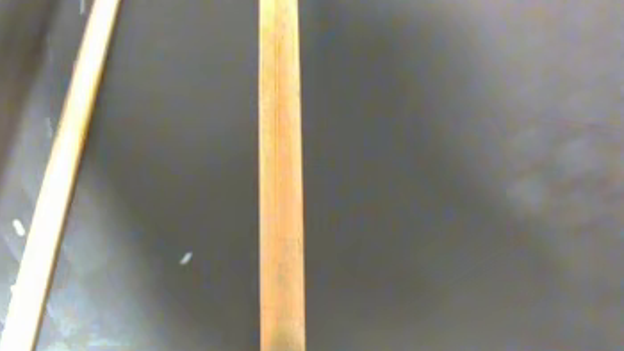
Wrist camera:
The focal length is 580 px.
How far from the camera would you say point 464,122 is? Give it in meters.
Answer: 0.202m
Is point 104,305 out past 0.1m from the camera? Reply YES or NO.
Answer: YES
need distance point 104,305 to point 615,296
Give it in meters.
Answer: 0.162m
Depth reading at point 615,296? Give it in meters.
Answer: 0.193m
I need the actual distance from point 464,122 to point 343,88, not the on-screen one. Give it in meters.
Answer: 0.043m
What is the Euclidean distance between point 175,61 and point 339,43? Give it in meters.
Answer: 0.056m
